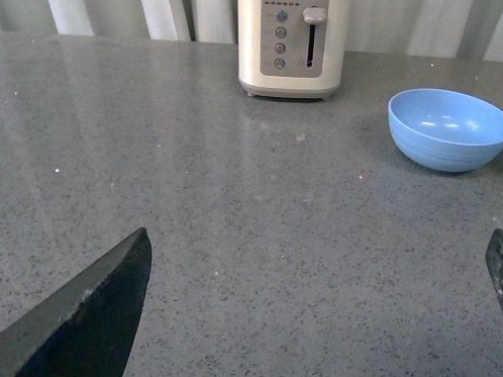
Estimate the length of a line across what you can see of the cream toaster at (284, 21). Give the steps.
Actual span ≈ 14.2 cm
Edge pixels: (238, 20), (346, 24)
Span in the image = √((346 − 238)² + (24 − 20)²) = 108 px
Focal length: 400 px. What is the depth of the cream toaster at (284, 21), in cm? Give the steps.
Distance from the camera = focal length × actual span / span in the image = 400 × 14.2 / 108 = 52.6 cm
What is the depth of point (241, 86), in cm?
63.2
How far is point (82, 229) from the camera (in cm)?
35.4
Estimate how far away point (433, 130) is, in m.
0.504
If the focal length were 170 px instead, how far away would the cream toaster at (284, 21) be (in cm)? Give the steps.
Distance from the camera = focal length × actual span / span in the image = 170 × 14.2 / 108 = 22.4 cm
